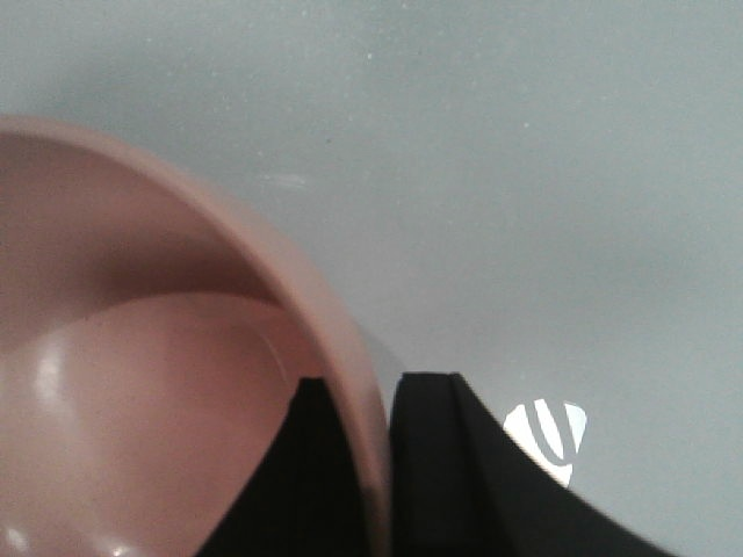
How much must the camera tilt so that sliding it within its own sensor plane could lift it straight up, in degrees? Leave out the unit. 82
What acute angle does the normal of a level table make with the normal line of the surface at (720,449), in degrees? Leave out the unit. 0
